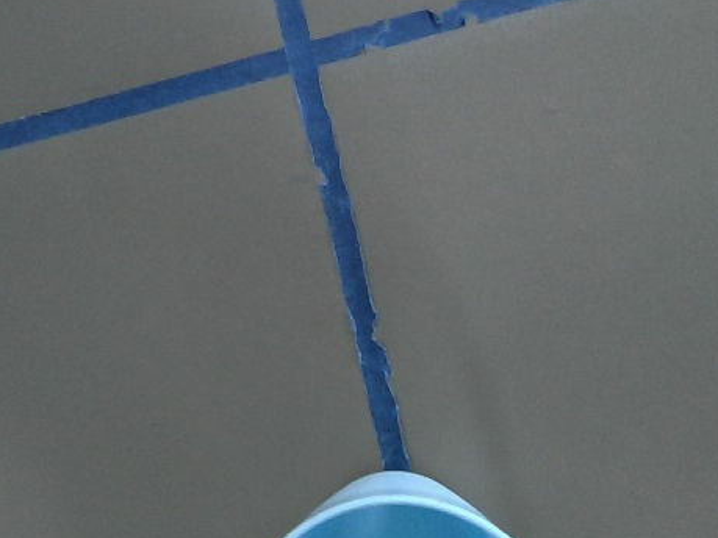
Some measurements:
The z-distance from the camera to point [16, 283] is 255mm.
Seen from the camera, point [653, 457] lies at a depth of 243mm.
The camera sees point [232, 63] at a depth of 259mm.
Seen from the camera, point [30, 261] lies at a depth of 255mm.
Along the camera's viewing axis, point [682, 499] is 242mm out.
From the viewpoint of this photo, point [373, 418] is 247mm away.
The z-distance from the camera to point [588, 507] is 243mm.
